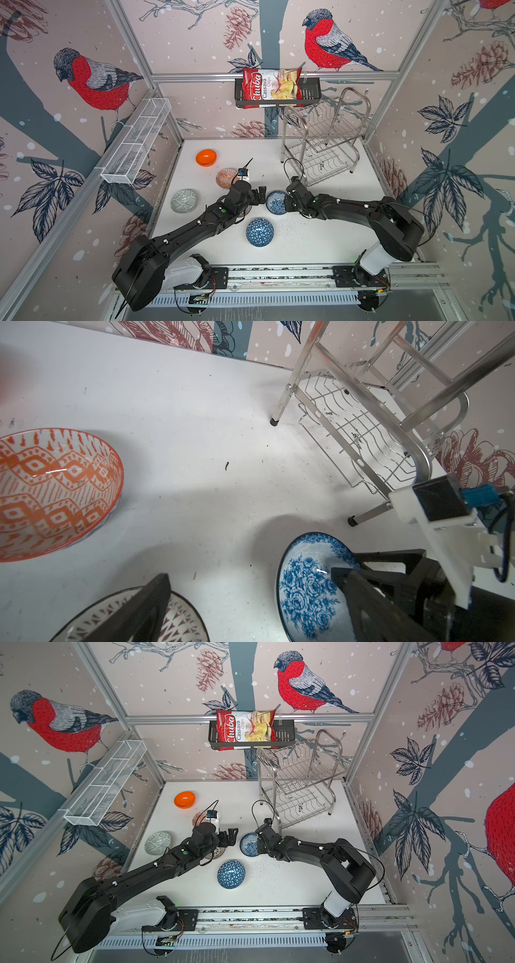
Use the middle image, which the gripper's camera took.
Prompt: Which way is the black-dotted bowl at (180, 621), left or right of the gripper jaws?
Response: Left.

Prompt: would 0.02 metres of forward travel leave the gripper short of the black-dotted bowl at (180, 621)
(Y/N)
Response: Y.

